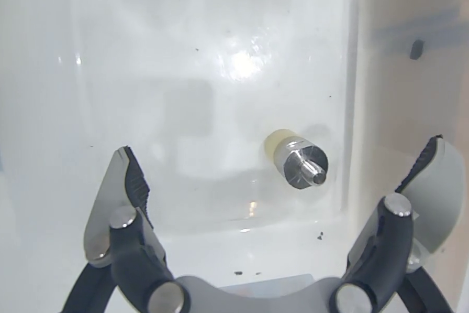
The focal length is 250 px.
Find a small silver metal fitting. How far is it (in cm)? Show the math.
Location: (298, 164)
Endpoints: (280, 173), (313, 144)
Size in pixels = sqrt((313 - 280)^2 + (173 - 144)^2) = 44 px
Physical size ≈ 2.3 cm
Distance = focal length * physical size / size in pixels = 250 * 2.3 / 44 = 13.1 cm
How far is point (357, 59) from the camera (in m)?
0.17
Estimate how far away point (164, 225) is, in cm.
17.3
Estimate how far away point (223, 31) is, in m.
0.16
